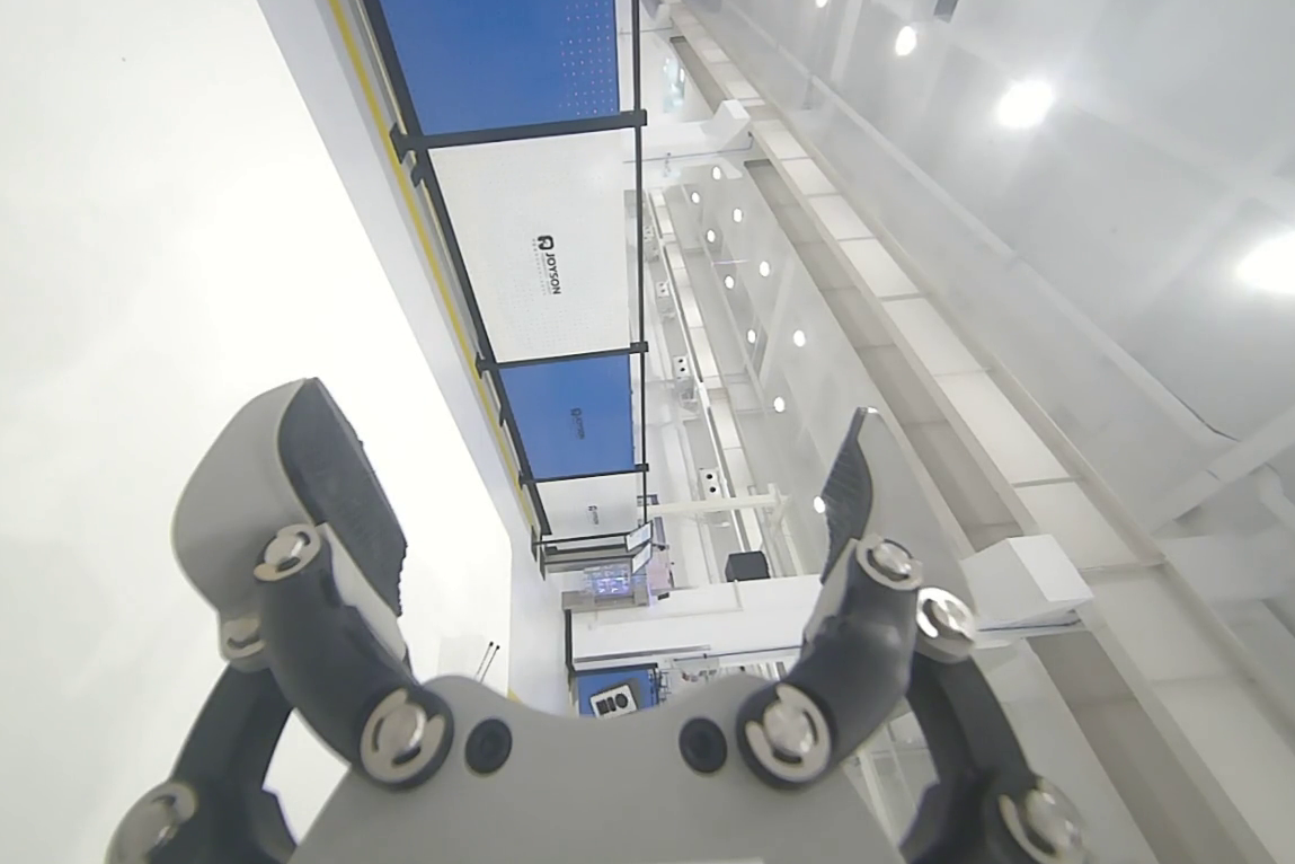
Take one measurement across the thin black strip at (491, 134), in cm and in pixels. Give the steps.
Physical span ≈ 105.1 cm
Edge pixels: (404, 145), (646, 117)
Apparent span = √((646 − 404)² + (145 − 117)²) = 244 px
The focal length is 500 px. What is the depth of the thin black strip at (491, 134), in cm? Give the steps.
Distance from the camera = focal length × physical span ÷ apparent span = 500 × 105.1 ÷ 244 = 215.4 cm
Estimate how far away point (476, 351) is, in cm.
292.3
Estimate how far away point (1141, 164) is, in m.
2.299
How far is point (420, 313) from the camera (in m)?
2.347
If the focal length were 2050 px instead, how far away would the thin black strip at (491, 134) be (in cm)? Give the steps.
Distance from the camera = focal length × physical span ÷ apparent span = 2050 × 105.1 ÷ 244 = 883.0 cm
